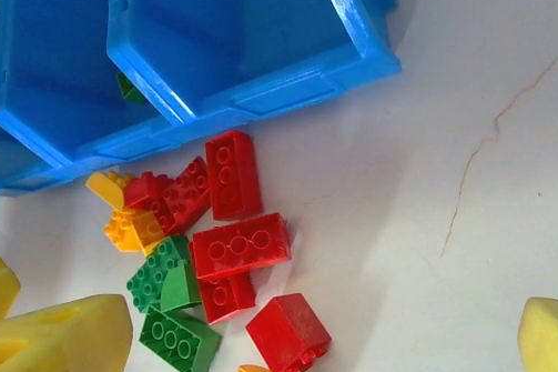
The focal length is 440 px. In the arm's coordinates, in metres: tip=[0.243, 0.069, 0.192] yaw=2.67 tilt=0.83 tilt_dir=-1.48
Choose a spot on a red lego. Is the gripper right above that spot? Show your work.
Red lego: pixel (290, 332)
Going straight down, the gripper lands at: (483, 278)
Offset right in the image ≈ -0.111 m
Offset up in the image ≈ -0.035 m
Image right, in the arm's axes = (cos(yaw), sin(yaw)) = (cos(2.67), sin(2.67)) = (-0.891, 0.454)
Image up, in the arm's axes = (-sin(yaw), cos(yaw)) = (-0.454, -0.891)
Move = offset right × image right + offset up × image up = -0.111 × (-0.891, 0.454) + (-0.035) × (-0.454, -0.891) = (0.115, -0.019) m
Target = tip + move = (0.243, 0.069) + (0.115, -0.019) = (0.358, 0.050) m
Length of the move = √(0.115² + (-0.019)²) = 0.117 m
Lined up (within 0.02 m)? 0.117 ≥ 0.02, so no
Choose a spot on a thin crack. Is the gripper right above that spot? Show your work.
Thin crack: pixel (493, 139)
Going straight down, the gripper lands at: (483, 278)
Offset right in the image ≈ 0.012 m
Offset up in the image ≈ 0.080 m
Image right, in the arm's axes = (cos(yaw), sin(yaw)) = (cos(2.67), sin(2.67)) = (-0.891, 0.454)
Image up, in the arm's axes = (-sin(yaw), cos(yaw)) = (-0.454, -0.891)
Move = offset right × image right + offset up × image up = 0.012 × (-0.891, 0.454) + 0.080 × (-0.454, -0.891) = (-0.047, -0.066) m
Target = tip + move = (0.243, 0.069) + (-0.047, -0.066) = (0.196, 0.003) m
Length of the move = √((-0.047)² + (-0.066)²) = 0.081 m
Lined up (within 0.02 m)? 0.081 ≥ 0.02, so no
